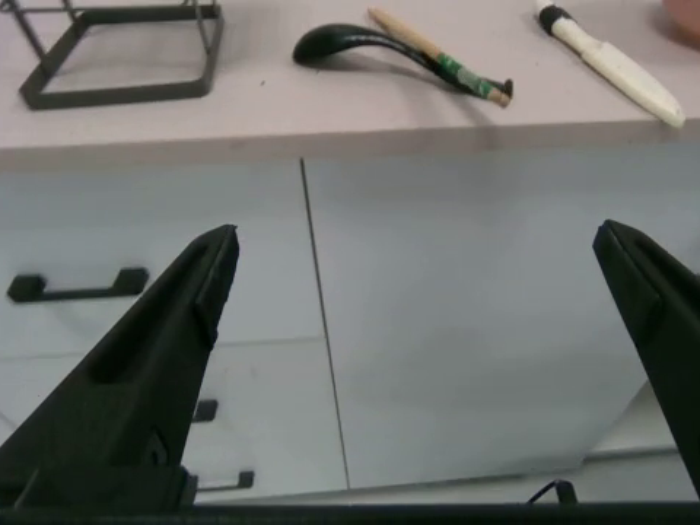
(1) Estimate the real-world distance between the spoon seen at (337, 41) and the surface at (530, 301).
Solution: 27.3 cm
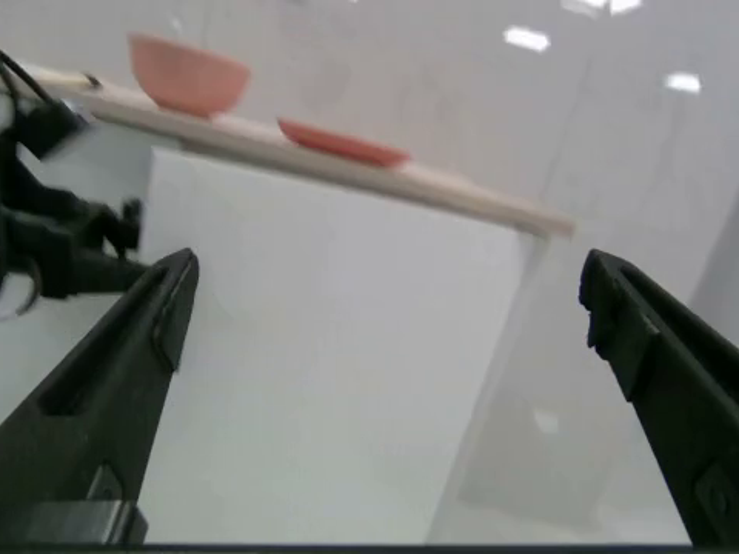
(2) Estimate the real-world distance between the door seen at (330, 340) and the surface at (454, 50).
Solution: 74.7 cm
